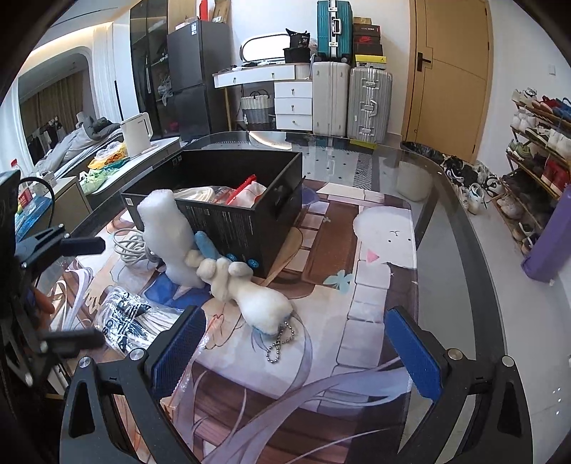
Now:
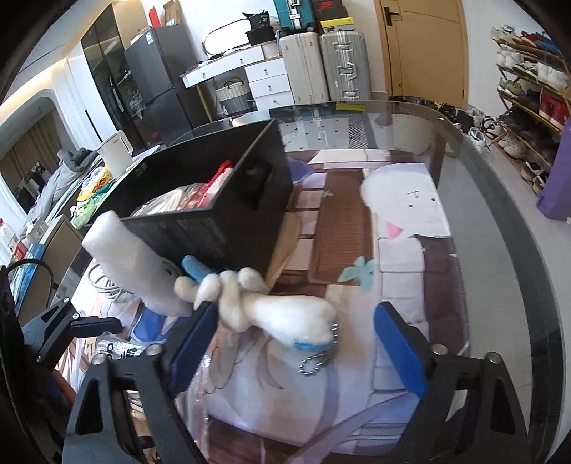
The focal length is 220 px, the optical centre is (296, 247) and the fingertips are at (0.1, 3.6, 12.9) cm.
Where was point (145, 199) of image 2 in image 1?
[176, 187]
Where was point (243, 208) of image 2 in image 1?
[268, 216]
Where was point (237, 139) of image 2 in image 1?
[268, 160]
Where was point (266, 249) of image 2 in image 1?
[274, 250]
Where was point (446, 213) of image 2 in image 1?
[417, 252]
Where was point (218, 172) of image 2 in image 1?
[246, 183]
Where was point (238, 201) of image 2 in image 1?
[268, 209]
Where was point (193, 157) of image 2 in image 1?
[226, 164]
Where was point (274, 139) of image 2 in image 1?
[298, 169]
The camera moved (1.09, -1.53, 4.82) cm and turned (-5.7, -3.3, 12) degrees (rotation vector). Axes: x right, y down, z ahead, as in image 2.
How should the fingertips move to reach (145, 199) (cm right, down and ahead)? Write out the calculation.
Same point in image 1: (176, 187)
Lens distortion: too large to triangulate
Depth ≈ 20.5 cm
Right of the camera ≈ -17.4 cm
Down from the camera ≈ -5.6 cm
Offset = (right, down, depth) − fingertips = (-17.4, -5.6, 20.5) − (0.1, 3.6, 12.9) = (-17.5, -9.2, 7.6) cm
Is that point where the fingertips would close? no
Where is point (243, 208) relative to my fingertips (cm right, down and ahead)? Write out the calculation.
Same point in image 1: (268, 216)
Lens distortion: small
Corrected for the turn = (268, 216) rotated by (5.7, 3.3, -12) degrees = (272, 199)
Parallax in x = 272 − 243 = 29 px
Pixels from centre = 272 − 296 = -24 px
Depth = (focal length × move right − pixels from centre × move ahead) / parallax = (220 × 1.09 − (-24) × 4.82) / 29 = (239.8 − (-115.68)) / 29 = 355.48 / 29 = 12.3 cm
Right of the camera ≈ -3.1 cm
Down from the camera ≈ -2.3 cm
Offset = (right, down, depth) − fingertips = (-3.1, -2.3, 12.3) − (0.1, 3.6, 12.9) = (-3.2, -5.9, -0.6) cm
Is that point where the fingertips would close? no
